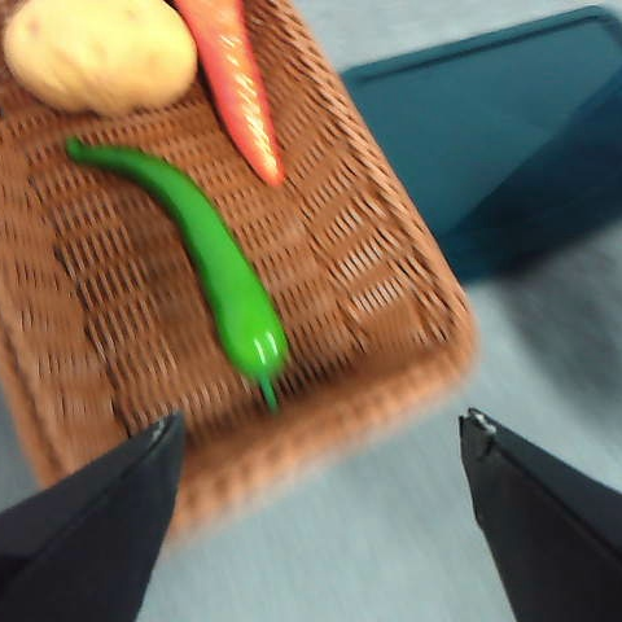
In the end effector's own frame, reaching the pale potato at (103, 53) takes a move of 108 mm left, 89 mm up and 199 mm forward.
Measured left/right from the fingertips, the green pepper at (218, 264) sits 52 mm left.
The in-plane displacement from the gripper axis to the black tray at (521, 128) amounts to 137 mm right and 47 mm up.
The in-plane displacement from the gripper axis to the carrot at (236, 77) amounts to 47 mm left and 79 mm up.
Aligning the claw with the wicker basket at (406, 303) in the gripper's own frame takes 41 mm right and 28 mm down.
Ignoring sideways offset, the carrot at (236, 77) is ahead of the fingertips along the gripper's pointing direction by 228 mm.
